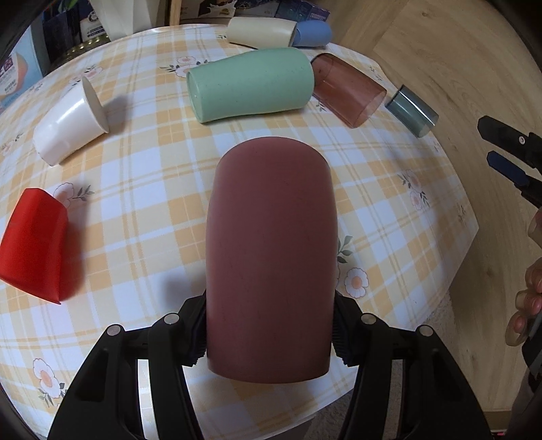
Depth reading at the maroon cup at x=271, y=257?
~7.6 cm
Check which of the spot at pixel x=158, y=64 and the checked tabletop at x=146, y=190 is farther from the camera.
The spot at pixel x=158, y=64
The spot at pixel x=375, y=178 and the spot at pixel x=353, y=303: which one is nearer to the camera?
The spot at pixel x=353, y=303
